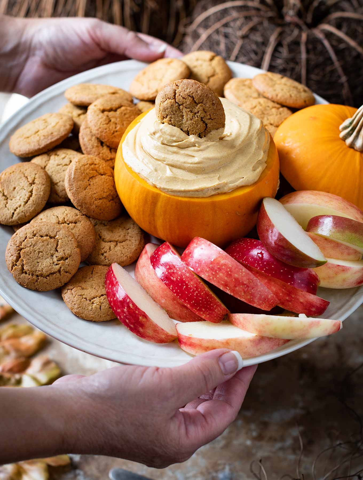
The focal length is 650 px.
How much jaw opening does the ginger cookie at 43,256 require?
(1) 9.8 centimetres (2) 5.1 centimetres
(2)

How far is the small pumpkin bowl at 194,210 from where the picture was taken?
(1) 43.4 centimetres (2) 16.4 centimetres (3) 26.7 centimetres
(1)

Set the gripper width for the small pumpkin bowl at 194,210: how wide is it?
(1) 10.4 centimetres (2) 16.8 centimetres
(1)

